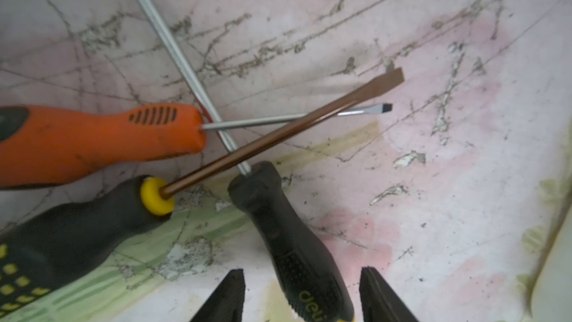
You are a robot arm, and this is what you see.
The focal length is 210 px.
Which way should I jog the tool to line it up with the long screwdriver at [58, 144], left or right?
left
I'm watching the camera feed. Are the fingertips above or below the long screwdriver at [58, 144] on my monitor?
below
